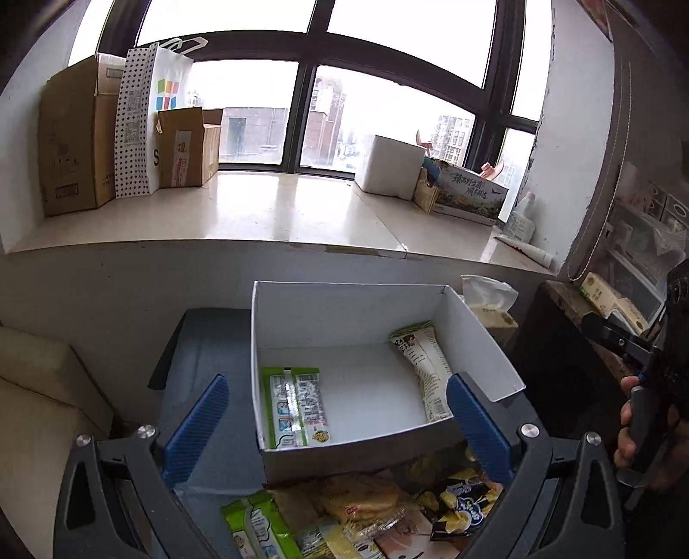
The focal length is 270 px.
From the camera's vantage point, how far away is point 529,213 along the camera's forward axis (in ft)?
2.144

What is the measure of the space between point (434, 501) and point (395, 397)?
0.166 metres

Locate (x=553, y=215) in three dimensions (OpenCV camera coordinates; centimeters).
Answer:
(65.1, -25.1, 58.1)

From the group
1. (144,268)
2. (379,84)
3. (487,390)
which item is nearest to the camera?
(487,390)

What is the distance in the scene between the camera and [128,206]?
1.379ft

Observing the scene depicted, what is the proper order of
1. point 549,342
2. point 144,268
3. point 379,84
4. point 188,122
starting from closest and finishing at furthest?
point 144,268, point 188,122, point 379,84, point 549,342

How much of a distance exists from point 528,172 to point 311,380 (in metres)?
0.917

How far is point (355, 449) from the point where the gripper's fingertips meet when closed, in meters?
0.106

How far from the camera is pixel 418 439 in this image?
217 mm

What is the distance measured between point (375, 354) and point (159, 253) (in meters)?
0.379

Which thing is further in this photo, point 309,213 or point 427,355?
point 309,213

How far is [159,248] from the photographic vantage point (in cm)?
33.6

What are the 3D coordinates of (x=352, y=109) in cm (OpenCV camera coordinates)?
(4.3, -64.5, 74.1)

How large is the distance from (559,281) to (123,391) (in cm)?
129.2

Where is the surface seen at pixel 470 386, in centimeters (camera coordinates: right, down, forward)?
(5.0, 3.4, 8.9)

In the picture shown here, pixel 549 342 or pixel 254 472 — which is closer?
pixel 254 472

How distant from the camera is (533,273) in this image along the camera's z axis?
0.550m

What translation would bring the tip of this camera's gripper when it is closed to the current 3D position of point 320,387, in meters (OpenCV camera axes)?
(-0.026, 0.084, 0.208)

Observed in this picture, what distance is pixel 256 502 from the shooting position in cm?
17.3

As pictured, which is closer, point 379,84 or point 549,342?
point 379,84

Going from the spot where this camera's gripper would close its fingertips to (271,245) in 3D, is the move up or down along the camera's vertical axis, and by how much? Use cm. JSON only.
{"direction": "up", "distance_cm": 11.3}

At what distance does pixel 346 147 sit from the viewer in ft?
2.718

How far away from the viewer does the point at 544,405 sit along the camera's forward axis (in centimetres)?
92.9

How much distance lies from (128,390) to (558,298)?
3.843 feet

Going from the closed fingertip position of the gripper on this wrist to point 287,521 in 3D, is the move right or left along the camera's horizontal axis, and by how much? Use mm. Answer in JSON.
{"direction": "left", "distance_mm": 50}

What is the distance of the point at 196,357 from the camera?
1.104 feet

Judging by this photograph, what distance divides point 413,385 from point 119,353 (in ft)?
1.997
